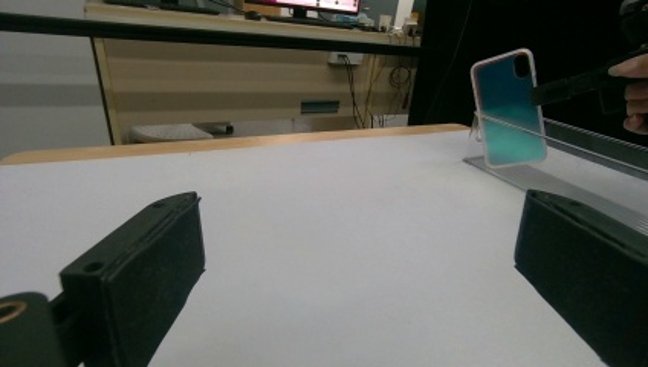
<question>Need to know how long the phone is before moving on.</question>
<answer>0.143m</answer>
